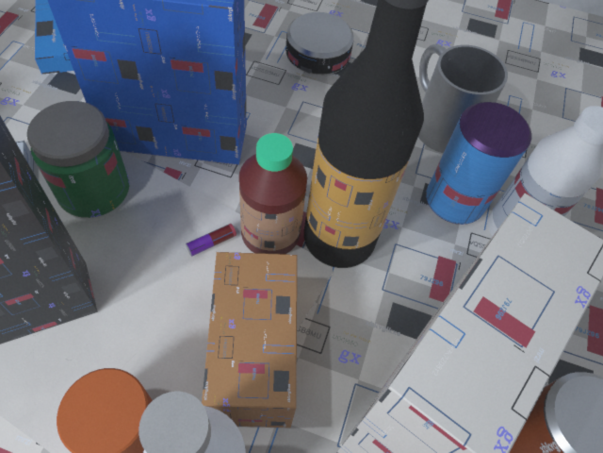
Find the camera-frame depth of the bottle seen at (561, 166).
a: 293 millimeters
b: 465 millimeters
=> b
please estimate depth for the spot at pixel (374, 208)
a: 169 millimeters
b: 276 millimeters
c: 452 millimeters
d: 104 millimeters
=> c
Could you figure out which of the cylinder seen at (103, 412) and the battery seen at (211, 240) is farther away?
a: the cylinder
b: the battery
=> b
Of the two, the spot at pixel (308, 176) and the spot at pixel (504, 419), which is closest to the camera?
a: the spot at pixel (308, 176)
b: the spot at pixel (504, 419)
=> b
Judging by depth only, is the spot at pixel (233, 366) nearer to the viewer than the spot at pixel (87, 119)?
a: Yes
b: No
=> a
